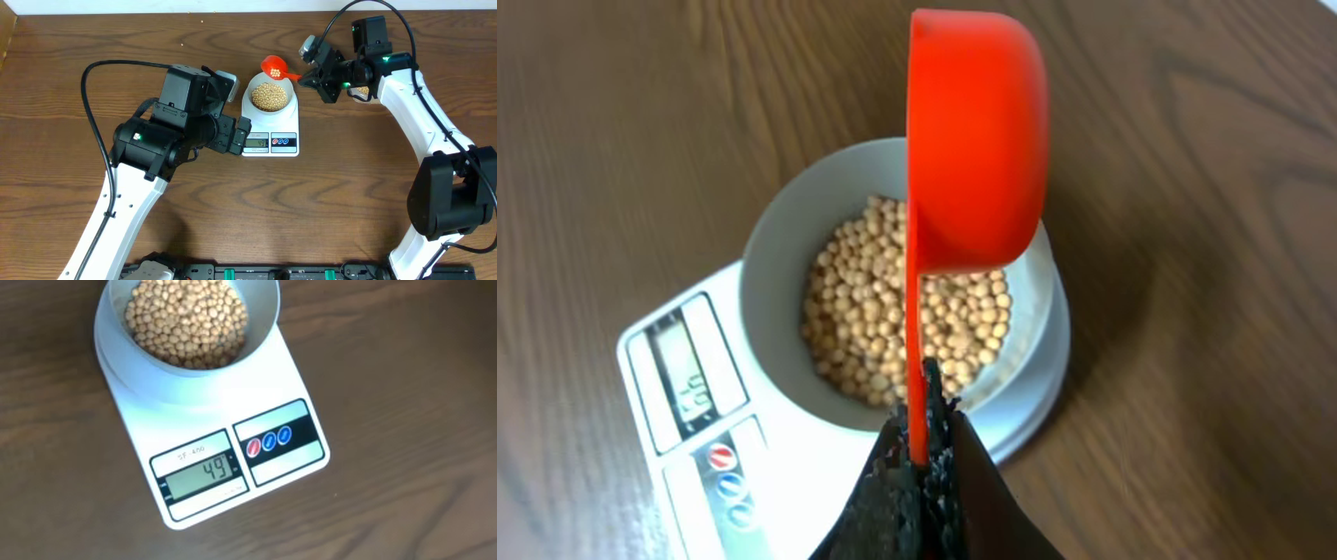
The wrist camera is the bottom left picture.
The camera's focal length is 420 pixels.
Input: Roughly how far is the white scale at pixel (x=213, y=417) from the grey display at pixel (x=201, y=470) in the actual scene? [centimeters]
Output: ~4.5 centimeters.
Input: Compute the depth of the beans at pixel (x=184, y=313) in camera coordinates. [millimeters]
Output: ~321 millimeters.
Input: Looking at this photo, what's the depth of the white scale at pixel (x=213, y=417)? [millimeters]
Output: ~339 millimeters.
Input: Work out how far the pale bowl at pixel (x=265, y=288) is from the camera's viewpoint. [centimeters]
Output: ~31.9 centimeters.
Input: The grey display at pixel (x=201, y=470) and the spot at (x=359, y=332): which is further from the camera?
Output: The spot at (x=359, y=332).
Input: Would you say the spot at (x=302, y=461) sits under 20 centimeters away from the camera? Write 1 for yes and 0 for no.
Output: 0
